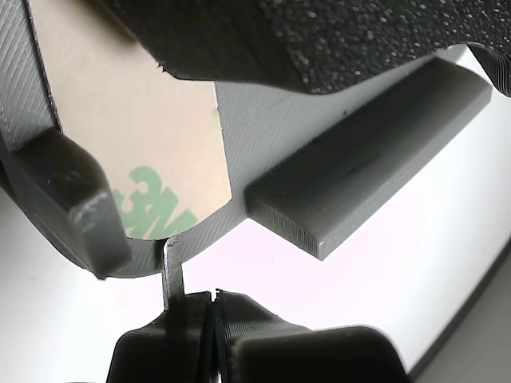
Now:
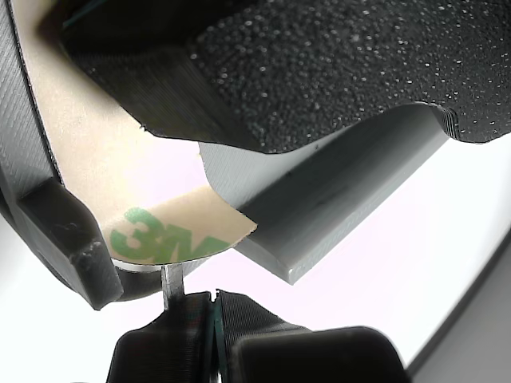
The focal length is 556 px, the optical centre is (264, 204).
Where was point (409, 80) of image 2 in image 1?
[469, 14]
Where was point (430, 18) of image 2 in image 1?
out of view
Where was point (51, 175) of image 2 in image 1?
[51, 124]
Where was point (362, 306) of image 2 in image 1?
[377, 294]
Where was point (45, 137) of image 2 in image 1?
[45, 79]
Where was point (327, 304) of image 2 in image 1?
[342, 292]
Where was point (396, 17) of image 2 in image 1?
out of view
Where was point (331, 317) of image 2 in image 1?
[346, 305]
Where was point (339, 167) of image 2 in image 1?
[370, 135]
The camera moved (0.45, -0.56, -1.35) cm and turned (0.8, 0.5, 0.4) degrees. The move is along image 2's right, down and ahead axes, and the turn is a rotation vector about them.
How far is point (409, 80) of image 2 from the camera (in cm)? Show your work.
Same point in image 1: (469, 14)
Lens distortion: too large to triangulate
Depth ~ 7.6 cm
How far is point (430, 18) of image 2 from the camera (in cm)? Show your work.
Same point in image 1: out of view, so can't triangulate
Depth ~ 6.5 cm
